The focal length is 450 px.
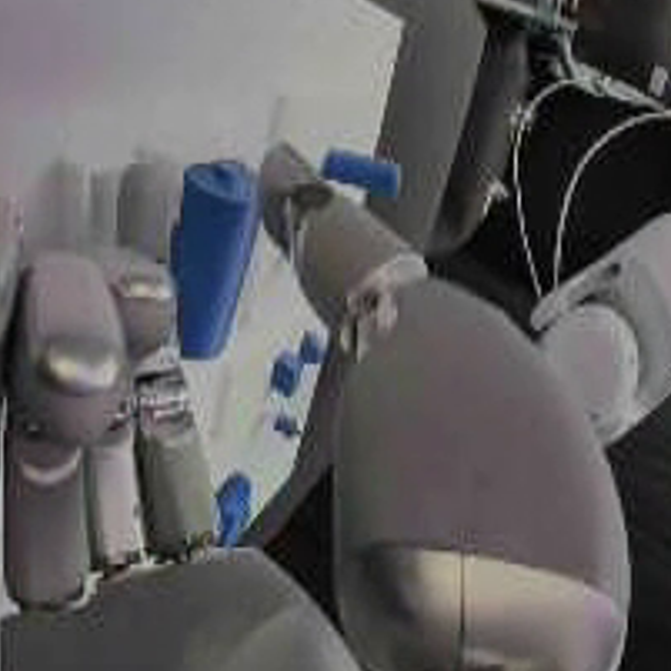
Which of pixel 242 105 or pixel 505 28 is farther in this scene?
pixel 505 28

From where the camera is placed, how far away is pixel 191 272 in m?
0.150

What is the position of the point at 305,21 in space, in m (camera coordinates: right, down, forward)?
(-0.010, -0.120, 0.196)

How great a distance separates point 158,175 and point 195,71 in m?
0.034

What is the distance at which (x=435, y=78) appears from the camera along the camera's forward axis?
1.479 ft

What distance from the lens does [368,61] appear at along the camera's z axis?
0.914 ft

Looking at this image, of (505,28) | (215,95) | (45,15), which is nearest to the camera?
(45,15)

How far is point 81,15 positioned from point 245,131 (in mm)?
93

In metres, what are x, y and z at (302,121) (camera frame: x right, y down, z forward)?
(-0.015, -0.089, 0.224)

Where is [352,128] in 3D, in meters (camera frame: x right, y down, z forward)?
(0.014, -0.110, 0.290)

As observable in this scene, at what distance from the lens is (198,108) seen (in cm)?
15.5

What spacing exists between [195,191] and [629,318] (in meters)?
0.358

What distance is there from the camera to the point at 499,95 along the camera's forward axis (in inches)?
54.36

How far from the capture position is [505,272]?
3.230m

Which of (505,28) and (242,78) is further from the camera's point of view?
(505,28)

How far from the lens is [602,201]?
3.019 m

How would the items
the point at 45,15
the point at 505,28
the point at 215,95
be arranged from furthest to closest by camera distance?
the point at 505,28 → the point at 215,95 → the point at 45,15

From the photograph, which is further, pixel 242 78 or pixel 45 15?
pixel 242 78

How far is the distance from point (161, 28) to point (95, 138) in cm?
3.7

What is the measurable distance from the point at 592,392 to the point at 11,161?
0.357 meters

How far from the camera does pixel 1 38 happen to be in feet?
0.259

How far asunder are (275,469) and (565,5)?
1.315 m

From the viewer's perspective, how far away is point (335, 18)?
0.221 meters
